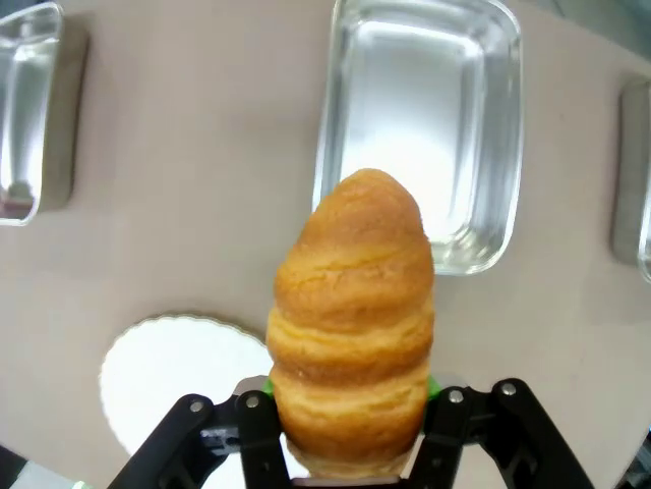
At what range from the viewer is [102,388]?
0.29m

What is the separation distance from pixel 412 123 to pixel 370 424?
219 mm

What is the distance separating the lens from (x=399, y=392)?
0.09 m

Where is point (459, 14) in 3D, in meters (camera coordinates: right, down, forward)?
(0.093, -0.165, 0.207)

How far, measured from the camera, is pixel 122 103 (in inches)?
9.95

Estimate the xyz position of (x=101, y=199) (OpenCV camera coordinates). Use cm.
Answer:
(-19.1, -4.5, 27.0)

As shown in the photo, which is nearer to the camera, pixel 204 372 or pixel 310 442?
pixel 310 442

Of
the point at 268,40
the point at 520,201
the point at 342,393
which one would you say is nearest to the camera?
the point at 342,393

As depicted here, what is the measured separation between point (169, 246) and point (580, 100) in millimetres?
367

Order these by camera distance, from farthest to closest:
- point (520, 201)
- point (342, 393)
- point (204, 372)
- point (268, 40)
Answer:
point (204, 372)
point (520, 201)
point (268, 40)
point (342, 393)

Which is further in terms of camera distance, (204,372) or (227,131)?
(204,372)

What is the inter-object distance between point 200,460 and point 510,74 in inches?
10.60

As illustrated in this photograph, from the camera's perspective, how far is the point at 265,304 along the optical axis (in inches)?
11.15

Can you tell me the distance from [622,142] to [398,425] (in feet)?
1.08

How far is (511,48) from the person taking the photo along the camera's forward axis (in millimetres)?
201

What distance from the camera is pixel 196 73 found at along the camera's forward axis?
0.25 metres

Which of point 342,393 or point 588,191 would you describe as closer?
point 342,393

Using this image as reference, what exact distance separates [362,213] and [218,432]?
7.3 centimetres

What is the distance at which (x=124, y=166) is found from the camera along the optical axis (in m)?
0.26

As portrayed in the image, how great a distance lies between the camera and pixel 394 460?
0.320 feet

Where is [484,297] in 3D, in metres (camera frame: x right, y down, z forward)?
(0.128, 0.037, 0.277)

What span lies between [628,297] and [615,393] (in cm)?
11.8

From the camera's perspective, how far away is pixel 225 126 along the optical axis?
256 millimetres
